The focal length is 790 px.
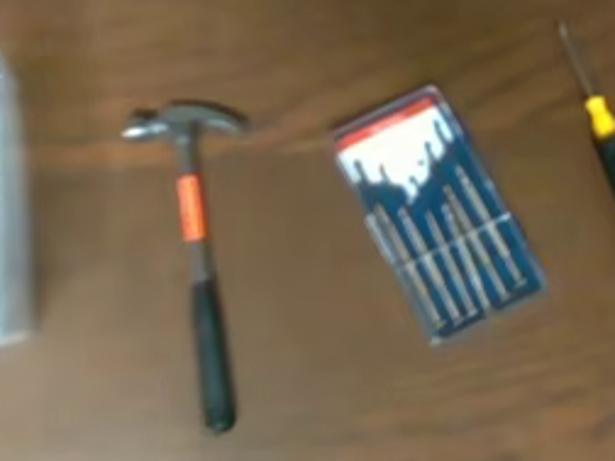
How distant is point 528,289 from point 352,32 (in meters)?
0.180

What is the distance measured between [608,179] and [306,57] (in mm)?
186

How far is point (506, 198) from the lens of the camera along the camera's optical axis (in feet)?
1.527

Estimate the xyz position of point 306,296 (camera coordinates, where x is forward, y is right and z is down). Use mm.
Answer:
(450, -2, 37)

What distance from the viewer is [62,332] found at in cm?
43.8

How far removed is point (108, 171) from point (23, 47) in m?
0.095

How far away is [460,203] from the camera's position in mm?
463

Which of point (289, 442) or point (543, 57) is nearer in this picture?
point (289, 442)

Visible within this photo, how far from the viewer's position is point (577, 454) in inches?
17.53

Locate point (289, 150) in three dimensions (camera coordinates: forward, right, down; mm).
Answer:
(463, -12, -47)

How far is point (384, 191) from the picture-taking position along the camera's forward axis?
46.1 cm

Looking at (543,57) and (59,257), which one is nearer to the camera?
(59,257)

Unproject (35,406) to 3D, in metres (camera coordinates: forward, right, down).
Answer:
(0.431, -0.152, 0.098)

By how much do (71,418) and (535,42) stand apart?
13.62 inches

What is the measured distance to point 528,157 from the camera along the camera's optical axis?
1.544ft

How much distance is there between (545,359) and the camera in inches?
17.80

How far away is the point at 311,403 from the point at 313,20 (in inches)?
8.83

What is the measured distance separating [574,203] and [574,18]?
0.371ft

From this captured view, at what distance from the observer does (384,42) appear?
0.477 meters

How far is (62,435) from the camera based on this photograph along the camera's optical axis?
1.408 feet

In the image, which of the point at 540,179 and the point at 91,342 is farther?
the point at 540,179
